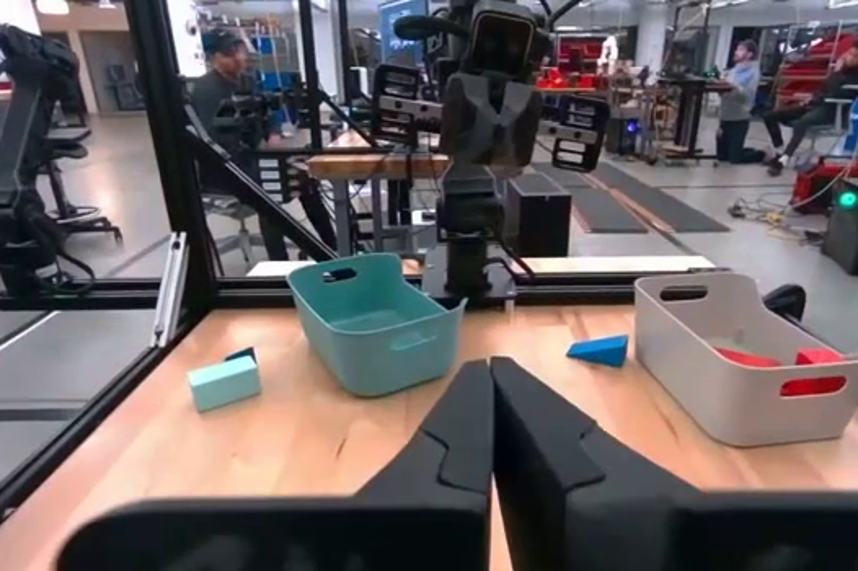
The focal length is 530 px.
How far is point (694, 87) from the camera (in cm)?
500.9
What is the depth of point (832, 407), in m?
0.42
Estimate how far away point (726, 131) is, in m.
5.16
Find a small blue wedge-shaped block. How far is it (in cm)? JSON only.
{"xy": [604, 351], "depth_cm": 56.3}
